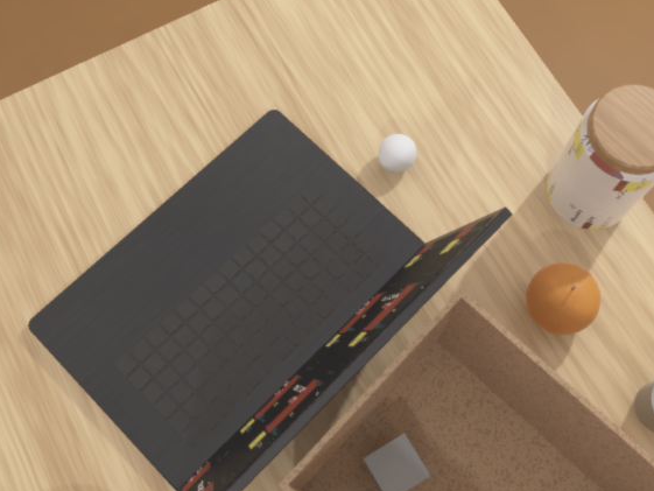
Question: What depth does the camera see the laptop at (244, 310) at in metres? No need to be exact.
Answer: 0.75

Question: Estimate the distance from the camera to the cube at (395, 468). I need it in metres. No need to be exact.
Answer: 0.67

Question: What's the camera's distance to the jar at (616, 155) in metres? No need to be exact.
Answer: 0.65

